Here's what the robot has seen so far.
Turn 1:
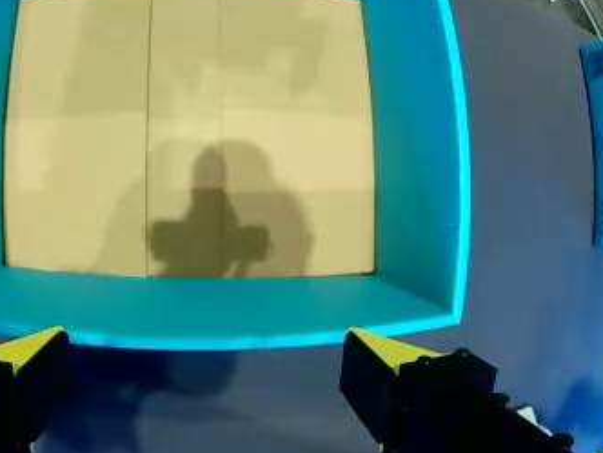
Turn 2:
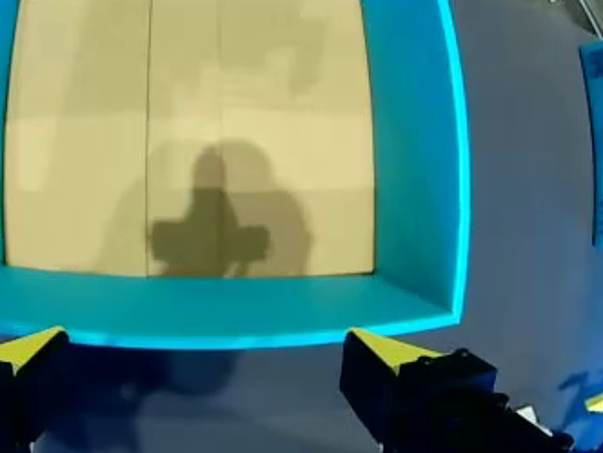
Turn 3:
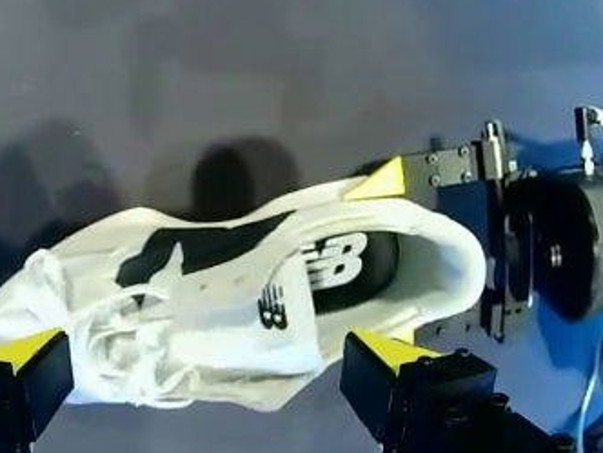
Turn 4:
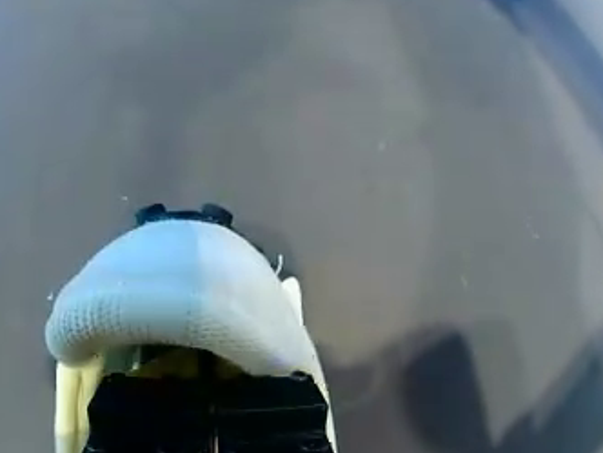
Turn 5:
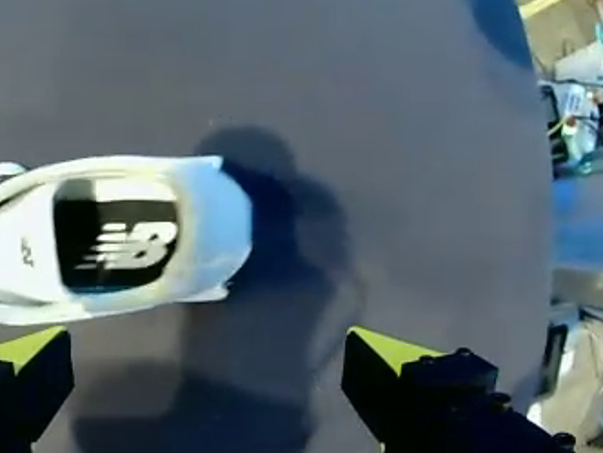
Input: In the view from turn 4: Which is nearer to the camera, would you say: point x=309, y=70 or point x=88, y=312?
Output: Point x=88, y=312, by the look of it.
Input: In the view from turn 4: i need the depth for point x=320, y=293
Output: 17.9 centimetres, roughly.
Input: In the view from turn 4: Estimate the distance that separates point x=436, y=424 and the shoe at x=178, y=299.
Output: 17.3 centimetres
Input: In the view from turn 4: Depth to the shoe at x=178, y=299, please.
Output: Maybe 7.0 centimetres.
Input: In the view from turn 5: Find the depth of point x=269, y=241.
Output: It's about 25.6 centimetres away.
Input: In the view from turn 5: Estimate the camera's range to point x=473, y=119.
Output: It's 28.5 centimetres away.
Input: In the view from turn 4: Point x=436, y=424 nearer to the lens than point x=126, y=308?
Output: no
